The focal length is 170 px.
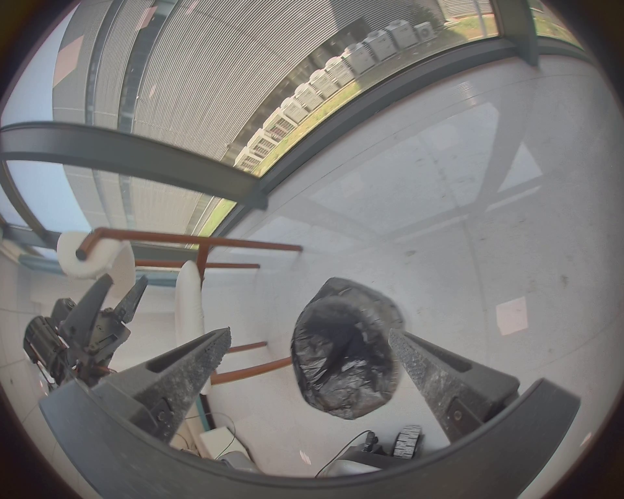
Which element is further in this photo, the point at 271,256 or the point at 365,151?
the point at 271,256

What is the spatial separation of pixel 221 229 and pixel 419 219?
134.3cm

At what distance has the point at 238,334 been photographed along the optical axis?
3.405ft

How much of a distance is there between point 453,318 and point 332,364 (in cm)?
32.6

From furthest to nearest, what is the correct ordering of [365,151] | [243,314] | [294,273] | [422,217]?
[243,314] > [294,273] > [365,151] > [422,217]

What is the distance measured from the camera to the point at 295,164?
77.0 cm

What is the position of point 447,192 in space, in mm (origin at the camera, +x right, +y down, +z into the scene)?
(369, -156, 369)

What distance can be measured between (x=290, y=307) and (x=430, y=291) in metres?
0.546

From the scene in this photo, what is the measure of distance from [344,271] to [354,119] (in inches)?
22.97

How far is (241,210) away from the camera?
3.548 ft

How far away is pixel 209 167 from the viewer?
0.633 meters

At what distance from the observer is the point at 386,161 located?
48.9 centimetres

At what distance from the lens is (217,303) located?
1.334 m

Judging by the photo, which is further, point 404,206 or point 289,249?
point 289,249

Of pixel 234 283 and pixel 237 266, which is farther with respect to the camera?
pixel 234 283

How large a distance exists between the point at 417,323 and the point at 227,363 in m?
1.489

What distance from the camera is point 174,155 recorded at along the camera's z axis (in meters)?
0.503

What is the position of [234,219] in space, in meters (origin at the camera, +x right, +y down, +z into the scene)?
(-0.562, -0.225, 1.157)

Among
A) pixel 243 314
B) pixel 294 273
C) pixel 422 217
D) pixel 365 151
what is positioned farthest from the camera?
pixel 243 314

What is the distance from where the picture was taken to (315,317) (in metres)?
0.335

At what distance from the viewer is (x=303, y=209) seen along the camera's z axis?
2.376 ft

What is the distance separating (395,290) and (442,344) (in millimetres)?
201

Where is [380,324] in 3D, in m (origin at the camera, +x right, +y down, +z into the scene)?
(0.109, 0.116, 0.241)
